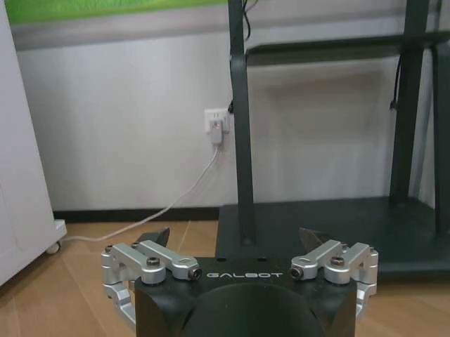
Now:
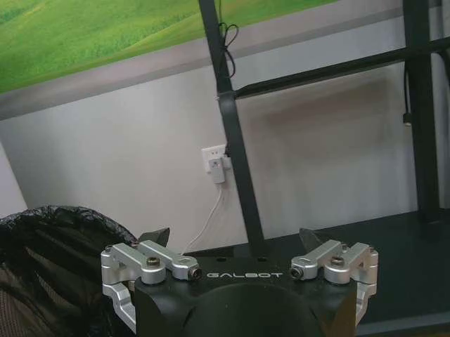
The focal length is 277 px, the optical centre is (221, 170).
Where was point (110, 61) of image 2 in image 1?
[132, 11]
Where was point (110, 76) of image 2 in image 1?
[129, 26]
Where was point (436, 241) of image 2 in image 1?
[400, 217]
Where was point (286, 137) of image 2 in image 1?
[284, 111]
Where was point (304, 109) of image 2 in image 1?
[304, 87]
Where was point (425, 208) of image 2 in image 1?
[396, 194]
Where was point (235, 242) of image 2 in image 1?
[222, 203]
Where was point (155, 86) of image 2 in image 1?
[170, 43]
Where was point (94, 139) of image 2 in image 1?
[104, 85]
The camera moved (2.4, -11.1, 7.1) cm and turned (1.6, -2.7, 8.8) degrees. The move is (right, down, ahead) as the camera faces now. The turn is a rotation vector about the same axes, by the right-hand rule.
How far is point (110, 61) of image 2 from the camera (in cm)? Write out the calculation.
In image 1: (132, 11)
Lens distortion: small
Without the rotation = (132, 11) rotated by (-1.6, 2.7, -8.8) degrees = (125, 37)
Parallax in y = 37 - 61 = -24 px
Pixels from centre = 37 - 170 = -133 px
Depth = (focal length * move down - pixels from centre * move ahead) / parallax = (277 * (-11.1) - (-133) * 7.1) / (-24) = (-3074.7 - (-944.3)) / (-24) = -2130.4 / (-24) = 88.8 cm
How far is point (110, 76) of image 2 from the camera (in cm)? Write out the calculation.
In image 1: (129, 26)
Lens distortion: small
Without the rotation = (129, 26) rotated by (-1.6, 2.7, -8.8) degrees = (125, 52)
Parallax in y = 52 - 76 = -24 px
Pixels from centre = 52 - 170 = -118 px
Depth = (focal length * move down - pixels from centre * move ahead) / parallax = (277 * (-11.1) - (-118) * 7.1) / (-24) = (-3074.7 - (-837.8)) / (-24) = -2236.9 / (-24) = 93.2 cm
